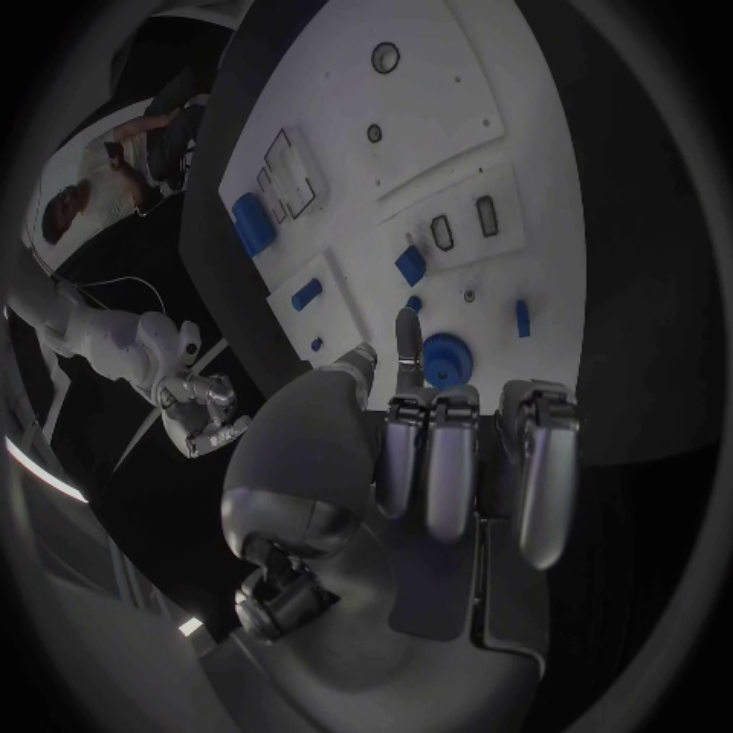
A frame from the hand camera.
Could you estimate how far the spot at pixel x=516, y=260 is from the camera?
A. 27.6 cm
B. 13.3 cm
B

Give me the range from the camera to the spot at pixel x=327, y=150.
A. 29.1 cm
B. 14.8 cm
B

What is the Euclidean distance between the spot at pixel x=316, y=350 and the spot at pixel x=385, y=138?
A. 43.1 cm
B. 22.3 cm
B

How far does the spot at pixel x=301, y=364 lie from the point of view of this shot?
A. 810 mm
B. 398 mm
B

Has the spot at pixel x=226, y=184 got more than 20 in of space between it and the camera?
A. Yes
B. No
B

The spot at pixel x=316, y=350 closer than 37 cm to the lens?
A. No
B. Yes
B

